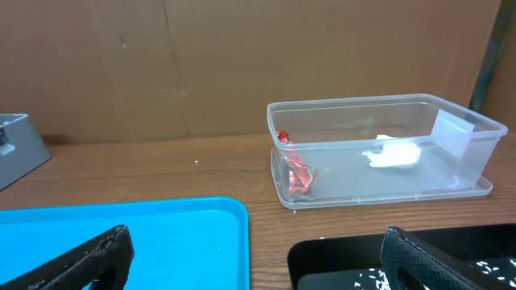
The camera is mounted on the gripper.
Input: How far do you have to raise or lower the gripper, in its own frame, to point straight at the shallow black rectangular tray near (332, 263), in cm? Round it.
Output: It's 16 cm down in the gripper's frame.
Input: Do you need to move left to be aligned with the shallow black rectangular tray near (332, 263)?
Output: nope
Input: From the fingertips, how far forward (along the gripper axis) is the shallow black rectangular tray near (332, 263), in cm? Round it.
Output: Roughly 13 cm ahead of the tips.
